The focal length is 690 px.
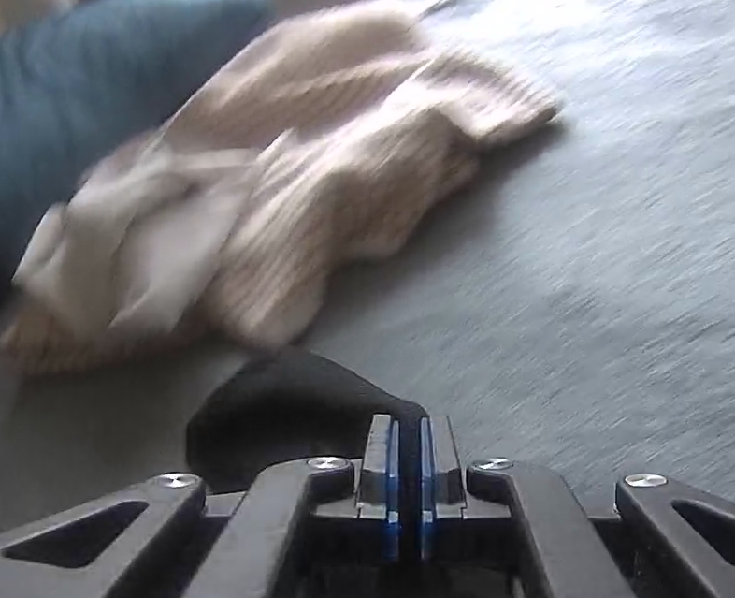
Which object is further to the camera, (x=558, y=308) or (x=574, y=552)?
(x=558, y=308)

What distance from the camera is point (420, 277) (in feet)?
1.44

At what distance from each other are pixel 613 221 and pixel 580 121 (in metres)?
0.14

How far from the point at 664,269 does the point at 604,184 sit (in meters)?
0.10

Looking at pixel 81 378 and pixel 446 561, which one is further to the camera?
pixel 81 378

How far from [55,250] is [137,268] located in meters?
0.14

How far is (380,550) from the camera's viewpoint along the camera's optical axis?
0.09 m

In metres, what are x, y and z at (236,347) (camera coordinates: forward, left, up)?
(0.453, 0.086, -0.032)

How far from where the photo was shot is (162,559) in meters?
0.07

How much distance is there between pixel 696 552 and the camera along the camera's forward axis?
0.222 ft

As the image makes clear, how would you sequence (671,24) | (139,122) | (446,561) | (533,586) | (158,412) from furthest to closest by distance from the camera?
(139,122) → (671,24) → (158,412) → (446,561) → (533,586)

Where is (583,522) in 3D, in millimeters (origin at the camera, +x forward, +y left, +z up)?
(78, -26, -27)

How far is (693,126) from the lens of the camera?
0.46 metres

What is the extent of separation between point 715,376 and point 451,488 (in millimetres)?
254

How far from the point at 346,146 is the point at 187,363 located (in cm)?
18.9

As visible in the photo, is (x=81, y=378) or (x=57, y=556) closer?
(x=57, y=556)

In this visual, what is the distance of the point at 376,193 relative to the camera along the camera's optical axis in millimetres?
463

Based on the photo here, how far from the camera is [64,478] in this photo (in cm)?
41.6

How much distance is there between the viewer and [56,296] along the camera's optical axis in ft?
1.62

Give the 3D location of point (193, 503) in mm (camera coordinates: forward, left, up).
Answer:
(85, 23, -26)

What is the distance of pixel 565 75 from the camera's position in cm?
59.2

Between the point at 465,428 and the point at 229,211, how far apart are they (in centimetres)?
26.3

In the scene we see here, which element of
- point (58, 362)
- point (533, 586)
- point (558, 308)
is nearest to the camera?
point (533, 586)
